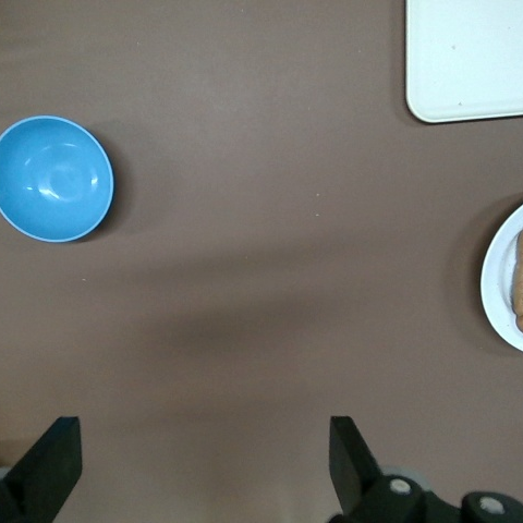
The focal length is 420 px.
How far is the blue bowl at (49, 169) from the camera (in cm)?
46.4
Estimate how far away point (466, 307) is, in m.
0.549
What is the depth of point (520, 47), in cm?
48.1
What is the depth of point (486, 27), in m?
0.476
